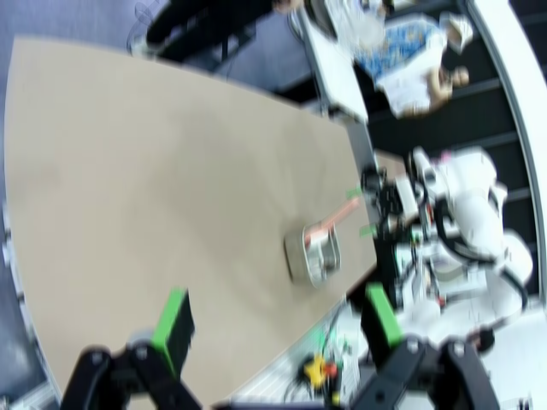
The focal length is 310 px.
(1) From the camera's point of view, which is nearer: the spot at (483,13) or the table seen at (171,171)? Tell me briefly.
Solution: Looks like the table seen at (171,171).
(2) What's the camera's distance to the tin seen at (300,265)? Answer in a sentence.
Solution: The tin seen at (300,265) sits about 0.657 meters away.
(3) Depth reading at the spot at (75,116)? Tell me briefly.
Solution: Depth: 0.341 meters.
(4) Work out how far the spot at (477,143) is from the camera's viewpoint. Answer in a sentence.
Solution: The depth is 3.548 meters.
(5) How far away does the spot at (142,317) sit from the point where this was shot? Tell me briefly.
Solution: About 0.373 meters.
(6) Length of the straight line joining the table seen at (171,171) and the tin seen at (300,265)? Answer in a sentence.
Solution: It comes to 0.341 meters.
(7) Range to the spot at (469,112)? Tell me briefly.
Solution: Close to 3.553 meters.
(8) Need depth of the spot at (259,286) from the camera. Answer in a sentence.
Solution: It's about 0.587 meters away.
